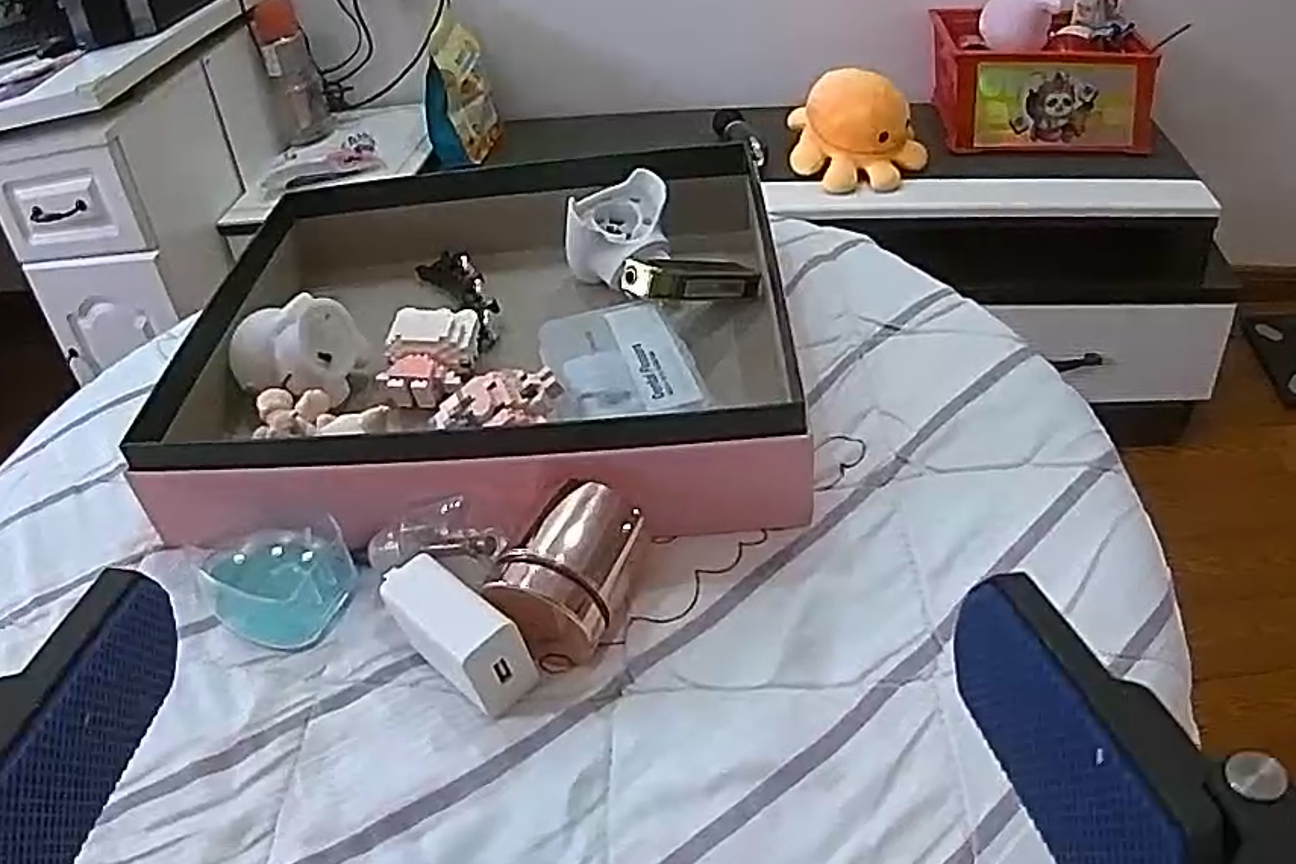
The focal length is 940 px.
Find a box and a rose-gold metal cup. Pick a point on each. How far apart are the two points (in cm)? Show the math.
Box: pixel (723, 466), depth ≈ 33.1 cm
Rose-gold metal cup: pixel (563, 581), depth ≈ 29.9 cm
Difference across the image ≈ 6.7 cm
Depth difference = 33.1 - 29.9 = 3.2 cm
Straight-line distance = sqrt(difference across the image^2 + depth difference^2) = sqrt(6.7^2 + 3.2^2) = 7.4 cm
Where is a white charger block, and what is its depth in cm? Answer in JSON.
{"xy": [444, 622], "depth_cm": 29.2}
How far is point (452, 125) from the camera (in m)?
1.414
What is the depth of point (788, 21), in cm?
140.5
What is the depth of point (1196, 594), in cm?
98.5
